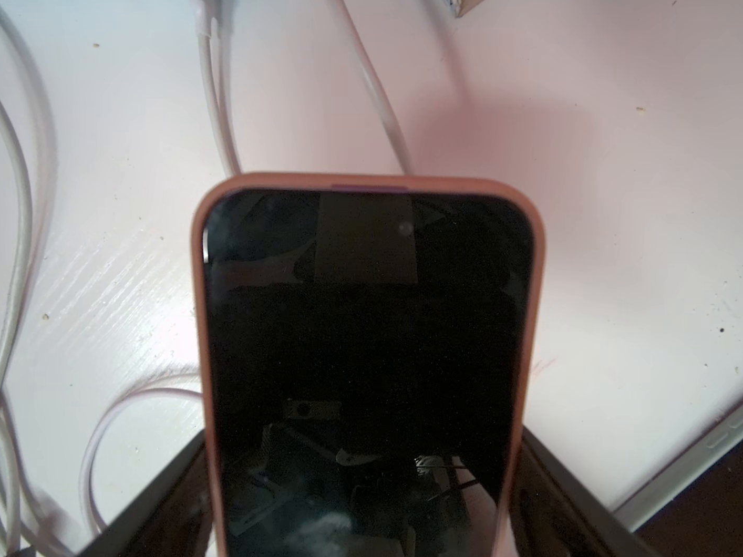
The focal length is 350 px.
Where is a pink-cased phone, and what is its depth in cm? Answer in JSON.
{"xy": [365, 365], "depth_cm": 8.3}
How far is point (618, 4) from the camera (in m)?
0.163
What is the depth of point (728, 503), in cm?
16.6
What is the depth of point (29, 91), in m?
0.166
